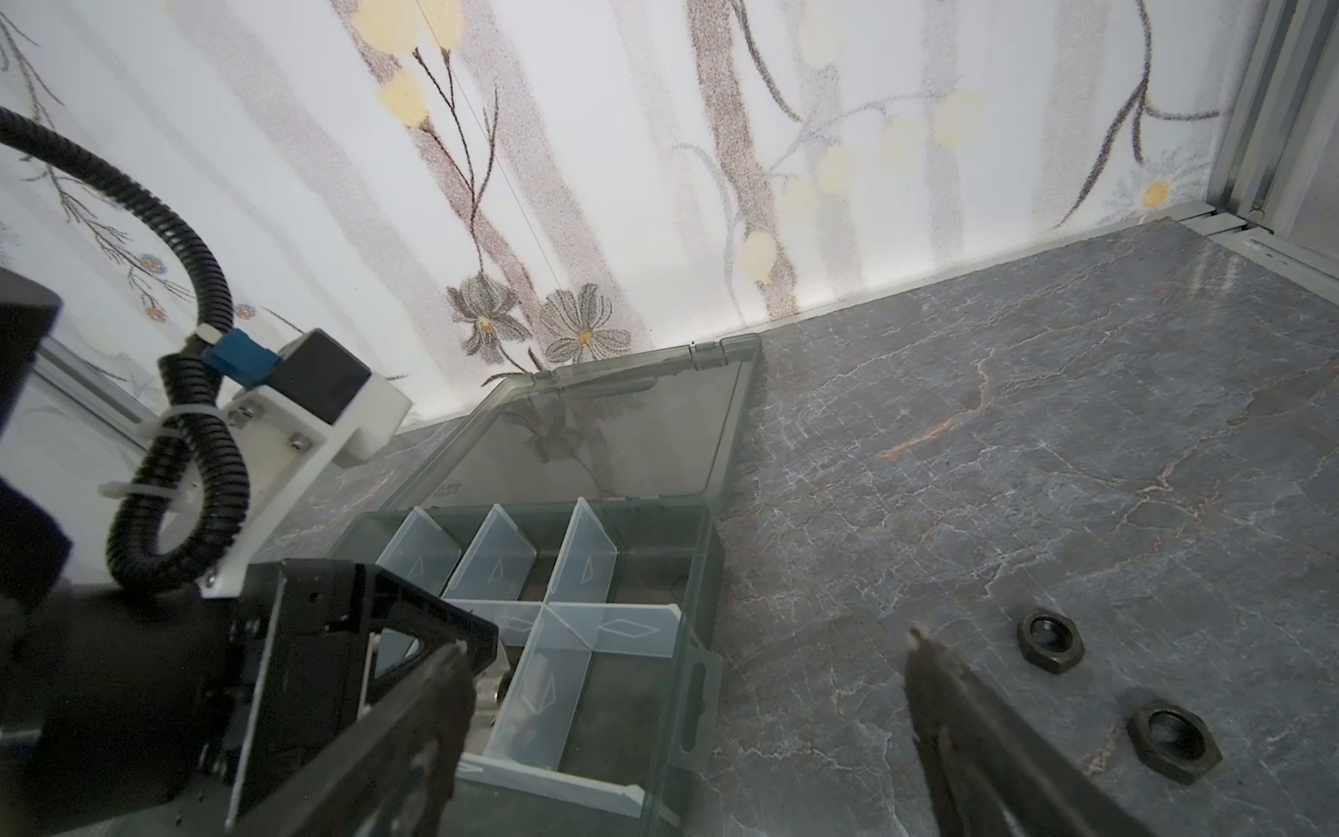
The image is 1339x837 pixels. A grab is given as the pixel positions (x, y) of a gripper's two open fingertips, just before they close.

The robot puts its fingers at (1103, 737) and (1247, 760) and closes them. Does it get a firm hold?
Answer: Yes

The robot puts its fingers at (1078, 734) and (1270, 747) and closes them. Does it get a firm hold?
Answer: Yes

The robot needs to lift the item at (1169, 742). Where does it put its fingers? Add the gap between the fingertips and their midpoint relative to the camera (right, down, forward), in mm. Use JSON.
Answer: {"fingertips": [[1101, 689], [1253, 809]], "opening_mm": 44, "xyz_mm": [176, 118, 173]}

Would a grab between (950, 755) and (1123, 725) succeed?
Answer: No

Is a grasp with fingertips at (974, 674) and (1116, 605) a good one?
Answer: Yes

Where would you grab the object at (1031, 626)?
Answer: [[990, 617], [1119, 678]]

